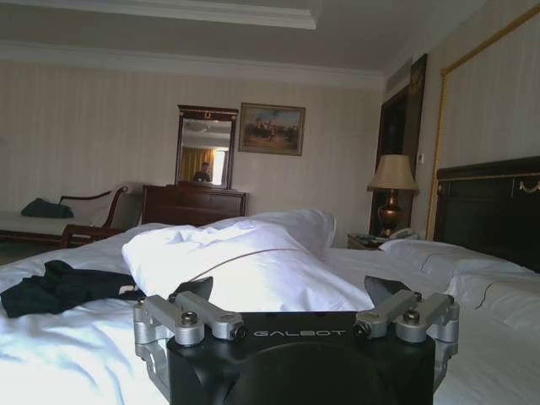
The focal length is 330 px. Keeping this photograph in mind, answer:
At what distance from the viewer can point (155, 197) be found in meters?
3.56

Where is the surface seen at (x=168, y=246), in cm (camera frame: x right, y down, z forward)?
(-21.4, 8.4, 69.1)

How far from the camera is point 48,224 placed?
3387mm

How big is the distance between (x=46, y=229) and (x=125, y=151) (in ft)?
3.97

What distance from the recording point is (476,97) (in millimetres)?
2057

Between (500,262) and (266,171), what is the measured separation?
2795 mm

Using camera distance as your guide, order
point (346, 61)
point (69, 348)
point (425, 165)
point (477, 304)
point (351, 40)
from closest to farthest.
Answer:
point (69, 348) → point (477, 304) → point (425, 165) → point (351, 40) → point (346, 61)

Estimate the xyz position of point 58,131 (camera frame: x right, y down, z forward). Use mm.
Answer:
(-2546, -901, 3948)

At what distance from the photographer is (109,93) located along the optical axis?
3929 mm

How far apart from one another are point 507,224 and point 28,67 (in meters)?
4.96

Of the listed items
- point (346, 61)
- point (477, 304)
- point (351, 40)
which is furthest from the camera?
point (346, 61)

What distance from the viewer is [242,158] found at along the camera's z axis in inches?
155.96

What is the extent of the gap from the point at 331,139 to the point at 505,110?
2258 mm

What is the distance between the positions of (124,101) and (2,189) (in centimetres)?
181.8

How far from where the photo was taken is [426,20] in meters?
2.73

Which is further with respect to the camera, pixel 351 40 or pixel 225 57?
pixel 225 57

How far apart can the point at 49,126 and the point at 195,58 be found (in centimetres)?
192.7

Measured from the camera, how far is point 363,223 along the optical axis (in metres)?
3.98

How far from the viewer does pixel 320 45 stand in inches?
130.85

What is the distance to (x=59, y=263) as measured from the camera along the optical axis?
2.672 feet

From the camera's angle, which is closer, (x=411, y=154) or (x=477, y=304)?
(x=477, y=304)

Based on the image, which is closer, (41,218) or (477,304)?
(477,304)

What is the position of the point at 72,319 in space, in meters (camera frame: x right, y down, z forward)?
(-0.400, 0.228, 0.665)
